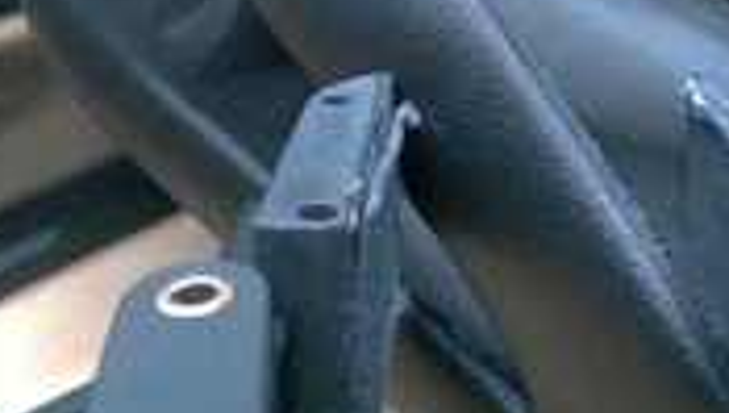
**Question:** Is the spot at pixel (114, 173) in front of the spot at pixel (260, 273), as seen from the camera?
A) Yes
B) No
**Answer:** B) No

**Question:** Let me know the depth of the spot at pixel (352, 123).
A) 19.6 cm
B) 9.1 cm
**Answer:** B) 9.1 cm

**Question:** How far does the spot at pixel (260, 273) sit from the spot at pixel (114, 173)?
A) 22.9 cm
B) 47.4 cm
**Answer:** A) 22.9 cm

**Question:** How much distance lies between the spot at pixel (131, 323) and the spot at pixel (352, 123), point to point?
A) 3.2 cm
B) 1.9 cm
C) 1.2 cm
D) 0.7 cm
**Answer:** A) 3.2 cm

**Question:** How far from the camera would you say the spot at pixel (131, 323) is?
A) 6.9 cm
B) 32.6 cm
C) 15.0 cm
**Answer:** A) 6.9 cm

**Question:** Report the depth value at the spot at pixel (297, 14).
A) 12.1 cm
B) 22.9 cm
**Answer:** A) 12.1 cm

